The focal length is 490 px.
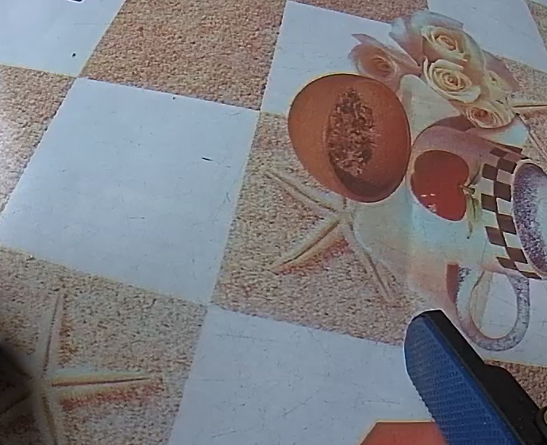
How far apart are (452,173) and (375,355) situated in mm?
67

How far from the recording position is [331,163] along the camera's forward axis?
0.15 metres

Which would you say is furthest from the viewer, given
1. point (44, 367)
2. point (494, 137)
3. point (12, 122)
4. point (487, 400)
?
point (494, 137)

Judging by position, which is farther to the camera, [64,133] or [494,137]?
[494,137]

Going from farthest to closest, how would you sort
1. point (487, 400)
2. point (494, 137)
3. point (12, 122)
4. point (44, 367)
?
1. point (494, 137)
2. point (12, 122)
3. point (44, 367)
4. point (487, 400)

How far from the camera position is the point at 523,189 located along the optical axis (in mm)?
154

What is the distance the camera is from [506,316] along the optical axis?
129 mm

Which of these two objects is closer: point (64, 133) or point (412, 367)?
point (412, 367)

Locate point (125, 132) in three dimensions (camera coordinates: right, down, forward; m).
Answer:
(-0.045, -0.027, 0.143)

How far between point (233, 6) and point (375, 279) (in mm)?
121

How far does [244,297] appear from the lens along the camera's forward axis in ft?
0.40

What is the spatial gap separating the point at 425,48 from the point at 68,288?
15.9 cm

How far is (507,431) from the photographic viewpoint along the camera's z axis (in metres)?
0.07

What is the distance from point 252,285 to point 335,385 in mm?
33

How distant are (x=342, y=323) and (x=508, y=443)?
5.7cm

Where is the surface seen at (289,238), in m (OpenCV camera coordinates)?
(0.004, 0.004, 0.132)

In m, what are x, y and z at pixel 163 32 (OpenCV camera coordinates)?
(-0.040, -0.071, 0.169)

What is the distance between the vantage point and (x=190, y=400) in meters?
0.11

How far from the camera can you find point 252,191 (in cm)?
13.8

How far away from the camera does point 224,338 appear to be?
116 millimetres

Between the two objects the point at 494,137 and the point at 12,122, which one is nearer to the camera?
the point at 12,122

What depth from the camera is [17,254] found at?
11.8 cm

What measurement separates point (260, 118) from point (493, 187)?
81mm
